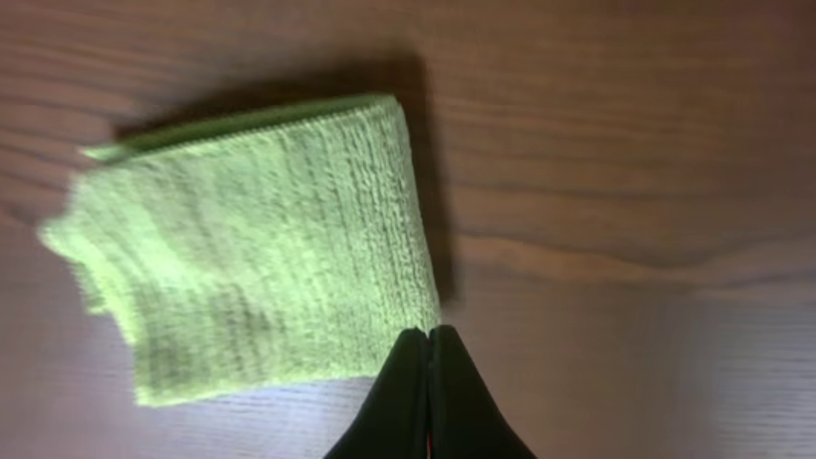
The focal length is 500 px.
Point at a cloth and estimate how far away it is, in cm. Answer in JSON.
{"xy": [237, 237], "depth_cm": 20.3}
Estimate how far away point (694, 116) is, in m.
0.236
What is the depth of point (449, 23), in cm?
22.1
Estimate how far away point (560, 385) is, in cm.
27.5
